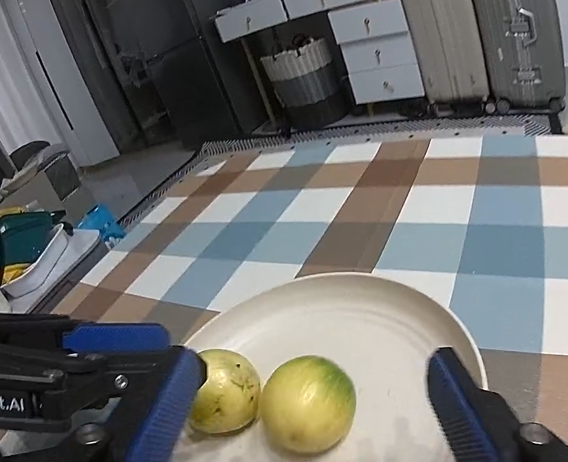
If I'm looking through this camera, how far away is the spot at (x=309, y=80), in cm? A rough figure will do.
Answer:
187 centimetres from the camera.
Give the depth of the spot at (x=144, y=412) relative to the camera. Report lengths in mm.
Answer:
Around 83 millimetres.
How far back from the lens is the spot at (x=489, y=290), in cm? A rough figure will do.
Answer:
It's about 24 centimetres away.
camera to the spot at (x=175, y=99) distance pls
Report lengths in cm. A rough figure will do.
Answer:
The camera is 229 centimetres from the spot at (x=175, y=99).
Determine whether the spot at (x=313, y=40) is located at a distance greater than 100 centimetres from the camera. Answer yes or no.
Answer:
yes
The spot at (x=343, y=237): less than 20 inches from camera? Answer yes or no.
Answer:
yes
